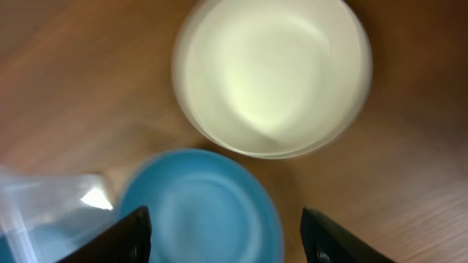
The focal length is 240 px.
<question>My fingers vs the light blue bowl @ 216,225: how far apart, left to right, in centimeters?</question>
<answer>left by 2.0 centimetres</answer>
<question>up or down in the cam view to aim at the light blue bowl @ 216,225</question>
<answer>down</answer>
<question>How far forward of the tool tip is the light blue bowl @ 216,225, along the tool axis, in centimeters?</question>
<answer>15.5 centimetres</answer>
